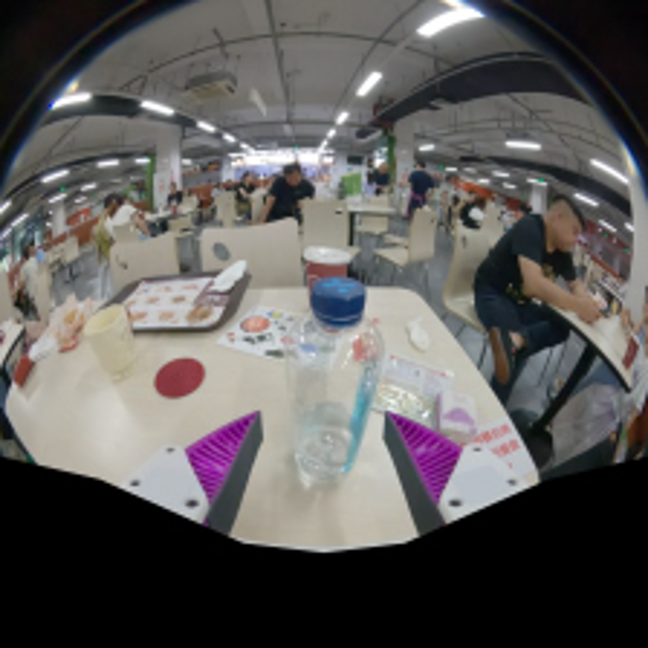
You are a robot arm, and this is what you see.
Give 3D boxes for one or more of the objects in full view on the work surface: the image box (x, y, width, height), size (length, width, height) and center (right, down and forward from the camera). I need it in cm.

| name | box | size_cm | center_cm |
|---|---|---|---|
| clear plastic bottle | [286, 278, 99, 205] | [5.4, 3.6, 20.9] | [0.4, 7.5, 18.3] |

